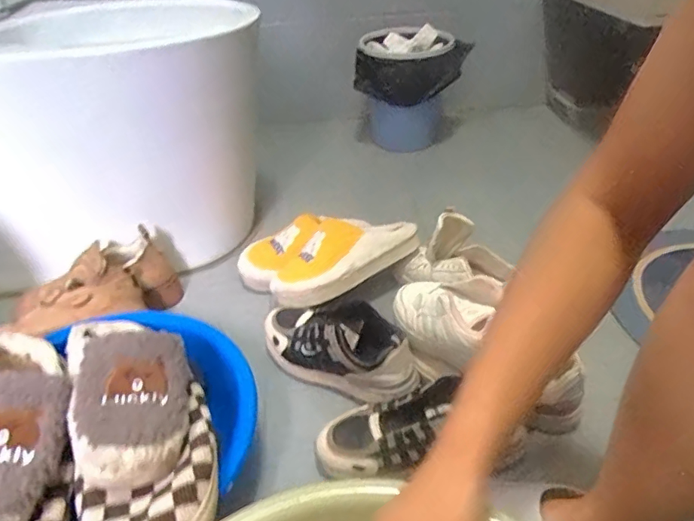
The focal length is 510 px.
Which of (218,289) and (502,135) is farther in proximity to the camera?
(502,135)

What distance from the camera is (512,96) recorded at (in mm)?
1639

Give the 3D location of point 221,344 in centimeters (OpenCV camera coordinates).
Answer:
(-16.2, 10.7, 65.8)

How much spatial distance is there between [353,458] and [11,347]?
40.0cm

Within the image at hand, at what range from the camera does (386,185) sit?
1.527 meters

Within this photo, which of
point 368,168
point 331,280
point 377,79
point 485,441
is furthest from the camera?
point 368,168

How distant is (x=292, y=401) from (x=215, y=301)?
24.7cm

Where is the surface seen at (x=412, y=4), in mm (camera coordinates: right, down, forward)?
(156, -609, 1222)

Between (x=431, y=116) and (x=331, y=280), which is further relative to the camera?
(x=431, y=116)

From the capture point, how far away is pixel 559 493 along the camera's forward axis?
1.667ft

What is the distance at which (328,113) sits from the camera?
1.235 metres

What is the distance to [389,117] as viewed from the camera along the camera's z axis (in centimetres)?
112.2

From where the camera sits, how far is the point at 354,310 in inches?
27.45

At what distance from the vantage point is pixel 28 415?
0.469 metres

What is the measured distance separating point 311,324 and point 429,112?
2.242 feet

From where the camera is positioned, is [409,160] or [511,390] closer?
[511,390]

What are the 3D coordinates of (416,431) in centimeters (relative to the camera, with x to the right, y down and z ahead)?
(7.6, 18.7, 56.0)

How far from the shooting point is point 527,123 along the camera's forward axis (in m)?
1.728

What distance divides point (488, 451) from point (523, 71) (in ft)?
4.996

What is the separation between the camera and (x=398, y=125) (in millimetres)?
1148

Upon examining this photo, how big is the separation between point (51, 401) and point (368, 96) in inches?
33.49

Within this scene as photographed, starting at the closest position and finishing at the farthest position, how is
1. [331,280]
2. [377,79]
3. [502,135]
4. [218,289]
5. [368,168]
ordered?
1. [331,280]
2. [218,289]
3. [377,79]
4. [368,168]
5. [502,135]

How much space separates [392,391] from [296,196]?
741 millimetres
